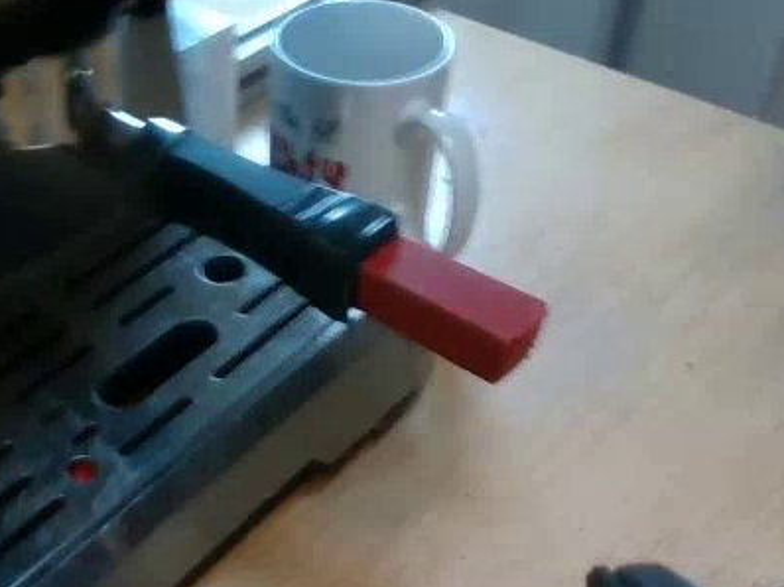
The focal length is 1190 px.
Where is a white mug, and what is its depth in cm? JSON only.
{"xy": [327, 93], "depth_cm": 50.5}
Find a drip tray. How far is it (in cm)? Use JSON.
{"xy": [40, 469], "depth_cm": 39.1}
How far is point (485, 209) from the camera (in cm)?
59.7
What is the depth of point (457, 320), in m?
0.298
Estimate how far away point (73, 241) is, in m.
0.481
